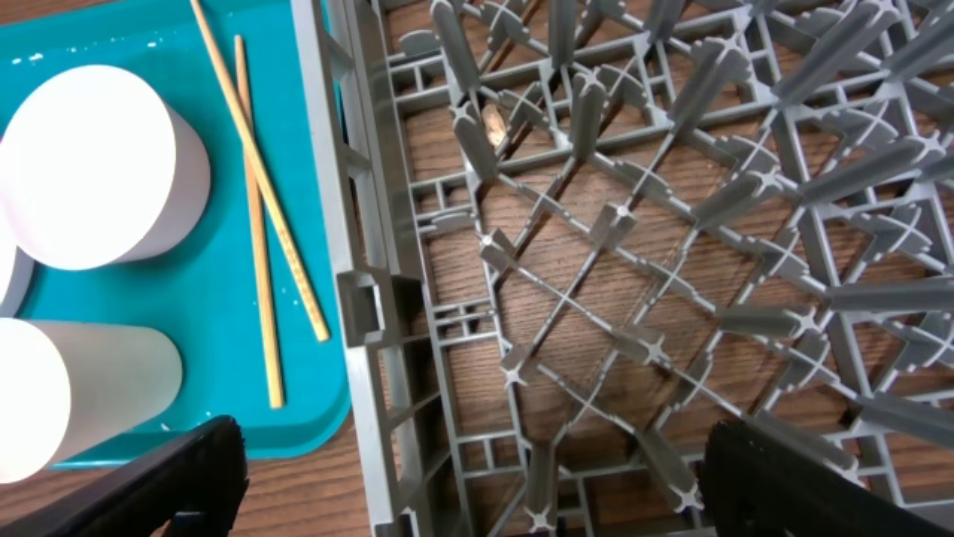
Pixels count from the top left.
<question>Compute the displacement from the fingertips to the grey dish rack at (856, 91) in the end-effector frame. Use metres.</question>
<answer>Right 0.195 metres, up 0.051 metres and forward 0.190 metres</answer>
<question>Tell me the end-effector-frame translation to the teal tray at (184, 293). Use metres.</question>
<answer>Left 0.189 metres, down 0.074 metres and forward 0.204 metres</answer>
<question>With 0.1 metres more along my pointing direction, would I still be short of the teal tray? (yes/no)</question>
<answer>Yes</answer>
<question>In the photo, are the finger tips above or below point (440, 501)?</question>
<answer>Above</answer>
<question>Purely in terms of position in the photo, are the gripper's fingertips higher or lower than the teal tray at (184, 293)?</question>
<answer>Lower</answer>
